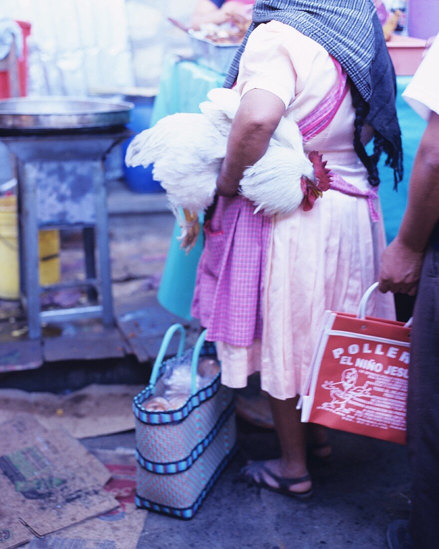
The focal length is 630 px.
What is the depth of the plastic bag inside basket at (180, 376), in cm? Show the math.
Edge pixels: (146, 410), (215, 355)
Physical span: about 35.8 cm
Span in pixels = sqrt((215 - 146)^2 + (410 - 355)^2) = 88 px
Distance from the camera = focal length * physical span / span in pixels = 630 * 35.8 / 88 = 256.3 cm
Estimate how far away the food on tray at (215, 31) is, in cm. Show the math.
Edge pixels: (187, 32), (246, 32)
Physical span: about 29.1 cm
Span in pixels = 246 - 187 = 59 px
Distance from the camera = focal length * physical span / span in pixels = 630 * 29.1 / 59 = 310.7 cm
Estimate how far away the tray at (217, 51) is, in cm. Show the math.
Edge pixels: (187, 34), (239, 47)
Physical span: about 23.9 cm
Span in pixels = sqrt((239 - 187)^2 + (47 - 34)^2) = 54 px
Distance from the camera = focal length * physical span / span in pixels = 630 * 23.9 / 54 = 278.8 cm
